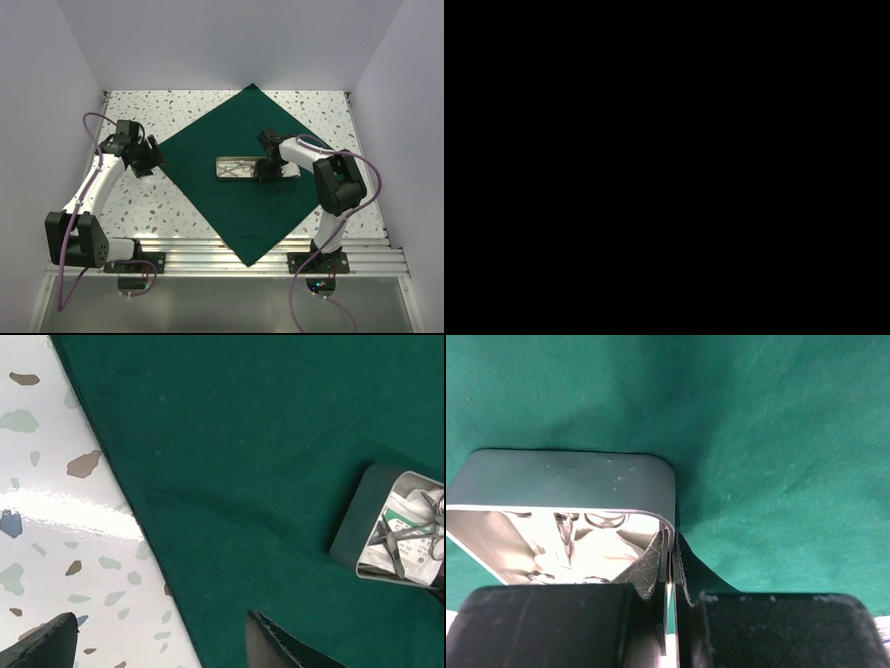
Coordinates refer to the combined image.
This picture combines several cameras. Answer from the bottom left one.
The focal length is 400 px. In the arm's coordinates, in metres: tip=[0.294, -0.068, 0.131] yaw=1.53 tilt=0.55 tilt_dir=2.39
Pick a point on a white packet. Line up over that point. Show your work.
White packet: at (408, 512)
Where the gripper would land: (95, 514)
Offset right in the image ≈ 0.263 m
Offset up in the image ≈ -0.026 m
Image right, in the arm's axes = (cos(yaw), sin(yaw)) = (cos(1.53), sin(1.53)) = (0.041, 0.999)
Image up, in the arm's axes = (-sin(yaw), cos(yaw)) = (-0.999, 0.041)
Move = offset right · image right + offset up · image up = 0.263 · (0.041, 0.999) + (-0.026) · (-0.999, 0.041) = (0.037, 0.262) m
Goal = tip + move = (0.294, -0.068) + (0.037, 0.262) = (0.331, 0.194) m
Distance to move = √(0.037² + 0.262²) = 0.265 m
Already lined up (within 0.02 m)? 0.265 ≥ 0.02, so no
